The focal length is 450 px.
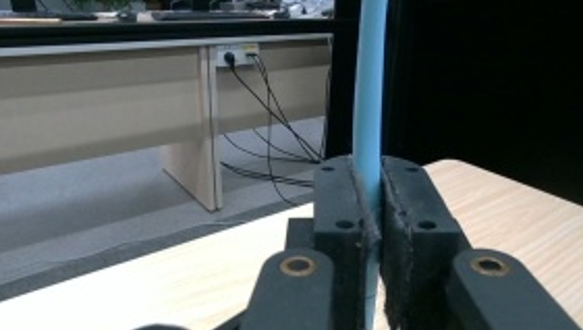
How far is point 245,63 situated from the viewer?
1.703 meters

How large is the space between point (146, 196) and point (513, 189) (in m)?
1.782

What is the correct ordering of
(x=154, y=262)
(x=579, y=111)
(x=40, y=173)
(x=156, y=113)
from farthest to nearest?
(x=40, y=173) > (x=156, y=113) > (x=579, y=111) > (x=154, y=262)

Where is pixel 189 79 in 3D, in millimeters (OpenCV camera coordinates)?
(-362, -307, 1658)

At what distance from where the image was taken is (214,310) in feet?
1.299

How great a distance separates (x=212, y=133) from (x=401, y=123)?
72.5cm

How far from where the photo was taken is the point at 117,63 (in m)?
1.513

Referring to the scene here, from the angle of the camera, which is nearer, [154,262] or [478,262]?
[478,262]

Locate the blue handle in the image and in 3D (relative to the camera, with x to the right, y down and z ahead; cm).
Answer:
[368, 69], at (1.6, -2.0, 9.3)

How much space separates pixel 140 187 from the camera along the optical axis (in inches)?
85.80

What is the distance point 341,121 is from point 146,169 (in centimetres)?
122.1

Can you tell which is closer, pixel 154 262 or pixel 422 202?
pixel 422 202

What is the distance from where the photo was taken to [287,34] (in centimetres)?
124.5

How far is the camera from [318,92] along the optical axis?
76.84 inches

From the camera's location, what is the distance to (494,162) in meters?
1.279

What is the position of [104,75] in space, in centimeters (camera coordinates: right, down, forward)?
(-60.1, -29.0, 151.0)

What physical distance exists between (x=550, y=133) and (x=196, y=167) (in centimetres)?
135.1

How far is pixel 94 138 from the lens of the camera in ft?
5.161
